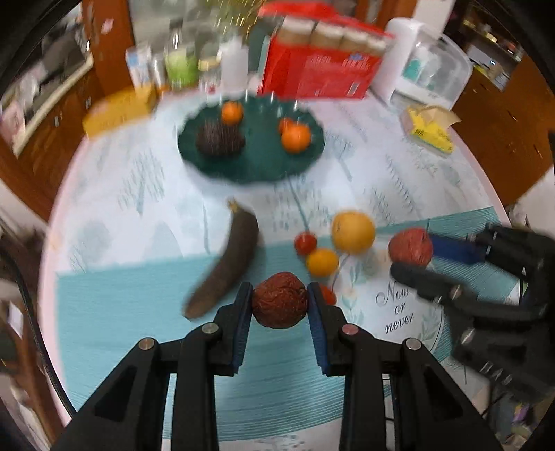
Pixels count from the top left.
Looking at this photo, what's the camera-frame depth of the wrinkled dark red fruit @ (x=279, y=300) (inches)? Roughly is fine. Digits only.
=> 4
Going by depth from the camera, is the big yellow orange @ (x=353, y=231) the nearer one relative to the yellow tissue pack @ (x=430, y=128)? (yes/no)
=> Yes.
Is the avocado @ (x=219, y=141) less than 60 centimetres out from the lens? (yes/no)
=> Yes.
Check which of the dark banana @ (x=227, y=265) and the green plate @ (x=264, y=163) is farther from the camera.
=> green plate
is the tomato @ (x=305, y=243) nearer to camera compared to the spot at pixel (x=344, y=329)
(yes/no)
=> No.
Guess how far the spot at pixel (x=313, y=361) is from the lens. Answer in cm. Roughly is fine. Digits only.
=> 20
